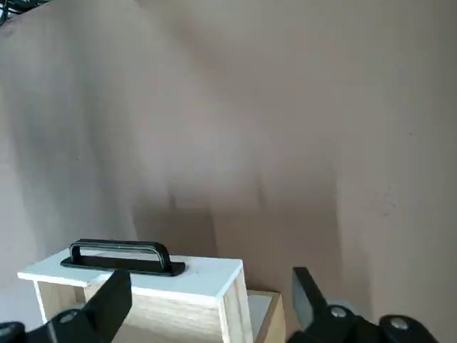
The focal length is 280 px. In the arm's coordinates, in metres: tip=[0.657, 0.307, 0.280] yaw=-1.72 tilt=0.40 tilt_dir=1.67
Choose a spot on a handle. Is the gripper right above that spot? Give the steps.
Handle: pixel (122, 256)
Going straight down, the gripper lands at: (296, 172)
Offset right in the image ≈ -0.205 m
Offset up in the image ≈ -0.104 m
Image right, in the arm's axes = (cos(yaw), sin(yaw)) = (cos(-1.72), sin(-1.72)) = (-0.149, -0.989)
Image up, in the arm's axes = (-sin(yaw), cos(yaw)) = (0.989, -0.149)
Move = offset right × image right + offset up × image up = -0.205 × (-0.149, -0.989) + (-0.104) × (0.989, -0.149) = (-0.072, 0.218) m
Target = tip + move = (0.657, 0.307) + (-0.072, 0.218) = (0.585, 0.525) m
Length of the move = √((-0.072)² + 0.218²) = 0.230 m
Lined up (within 0.02 m)? 0.230 ≥ 0.02, so no
